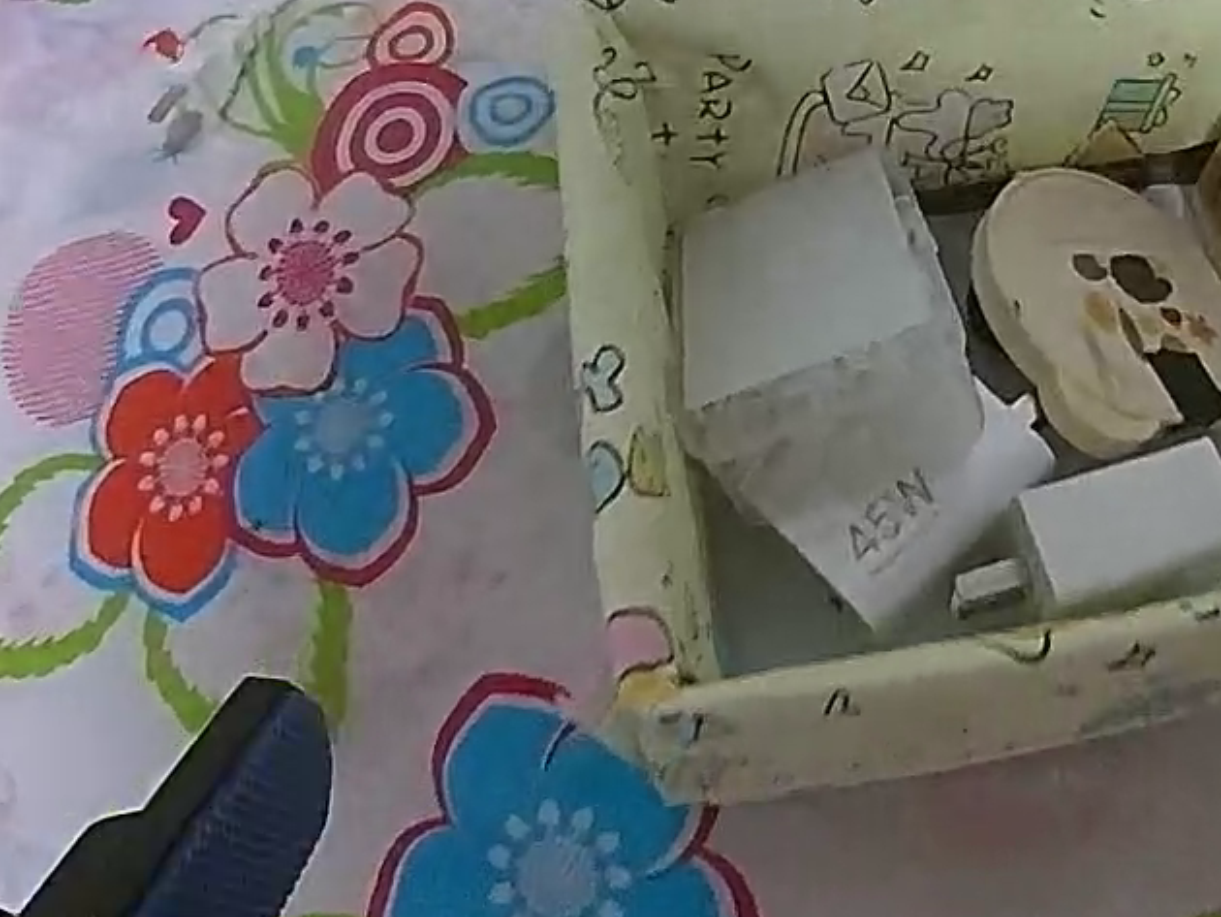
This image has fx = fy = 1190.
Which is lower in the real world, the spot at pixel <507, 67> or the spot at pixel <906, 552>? the spot at pixel <507, 67>
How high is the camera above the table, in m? 0.270 meters
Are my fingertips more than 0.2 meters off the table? no
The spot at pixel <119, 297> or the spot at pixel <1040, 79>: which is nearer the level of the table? the spot at pixel <119, 297>
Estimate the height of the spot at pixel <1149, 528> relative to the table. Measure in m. 0.047 meters
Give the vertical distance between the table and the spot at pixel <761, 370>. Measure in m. 0.068 meters
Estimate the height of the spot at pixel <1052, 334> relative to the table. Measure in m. 0.042 meters
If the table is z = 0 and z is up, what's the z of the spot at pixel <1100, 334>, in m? 0.036 meters
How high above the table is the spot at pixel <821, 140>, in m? 0.051 meters
